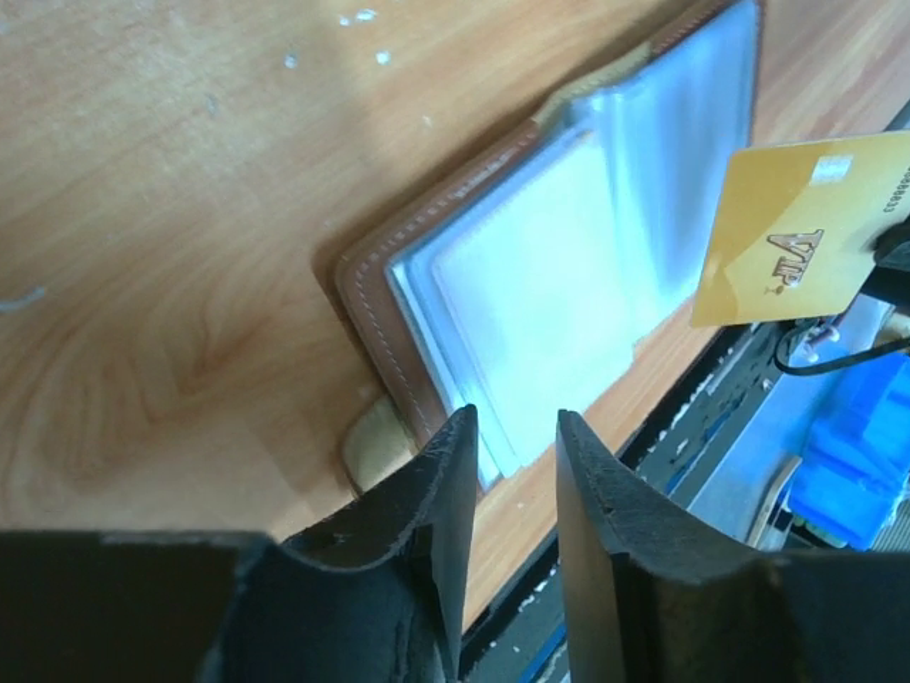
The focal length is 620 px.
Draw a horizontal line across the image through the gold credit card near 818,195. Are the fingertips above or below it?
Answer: below
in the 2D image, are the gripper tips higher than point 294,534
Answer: yes
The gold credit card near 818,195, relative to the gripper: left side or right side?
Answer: right
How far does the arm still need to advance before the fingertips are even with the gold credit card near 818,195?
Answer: 4.9 cm
